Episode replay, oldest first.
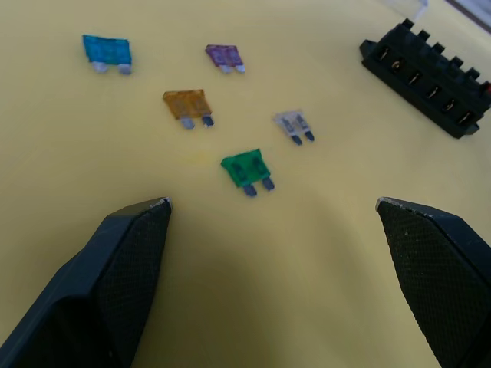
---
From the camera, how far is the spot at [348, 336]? 4.0in
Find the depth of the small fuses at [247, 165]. 5.0in
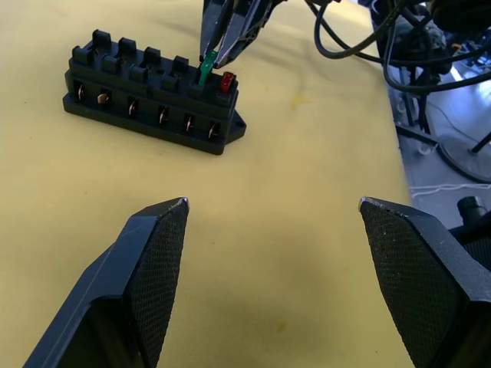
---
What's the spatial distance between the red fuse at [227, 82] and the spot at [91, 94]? 3.1in
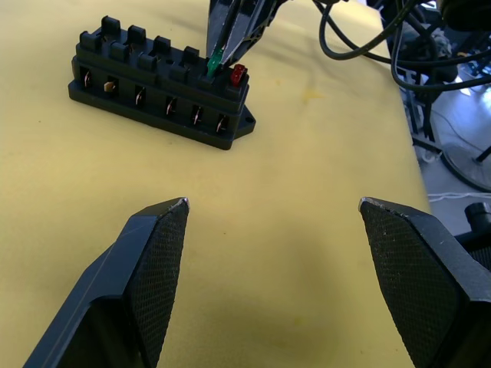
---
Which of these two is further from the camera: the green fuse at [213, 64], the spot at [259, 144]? the spot at [259, 144]
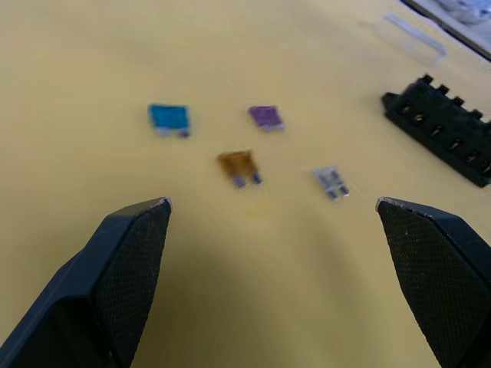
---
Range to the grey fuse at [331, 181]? 6.8in
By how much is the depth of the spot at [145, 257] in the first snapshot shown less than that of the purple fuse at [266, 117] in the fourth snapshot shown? 4.5in
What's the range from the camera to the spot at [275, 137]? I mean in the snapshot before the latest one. 7.9in
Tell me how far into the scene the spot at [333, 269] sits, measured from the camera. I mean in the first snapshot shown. 4.3in
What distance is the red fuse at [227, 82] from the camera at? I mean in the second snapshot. 6.7in
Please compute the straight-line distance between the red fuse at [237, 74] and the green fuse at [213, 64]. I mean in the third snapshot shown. 0.6in
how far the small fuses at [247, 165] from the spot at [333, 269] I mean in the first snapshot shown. 2.1in
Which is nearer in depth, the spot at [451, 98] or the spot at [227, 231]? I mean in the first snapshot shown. the spot at [227, 231]
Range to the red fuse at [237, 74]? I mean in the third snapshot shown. 6.6in
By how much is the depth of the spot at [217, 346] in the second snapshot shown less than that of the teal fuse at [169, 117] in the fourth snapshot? 1.8in
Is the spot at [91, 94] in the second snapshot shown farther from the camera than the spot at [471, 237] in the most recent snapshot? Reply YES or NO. YES
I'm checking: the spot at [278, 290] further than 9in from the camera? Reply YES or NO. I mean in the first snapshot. NO
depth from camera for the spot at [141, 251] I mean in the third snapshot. 2.6in
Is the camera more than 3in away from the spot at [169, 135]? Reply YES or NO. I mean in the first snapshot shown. YES
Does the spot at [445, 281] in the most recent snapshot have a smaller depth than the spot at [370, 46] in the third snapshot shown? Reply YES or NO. YES
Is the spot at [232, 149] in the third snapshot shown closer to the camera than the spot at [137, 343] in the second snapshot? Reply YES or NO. NO
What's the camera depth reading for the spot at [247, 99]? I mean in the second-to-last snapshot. 8.7in
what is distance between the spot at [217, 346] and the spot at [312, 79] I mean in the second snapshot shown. 9.4in
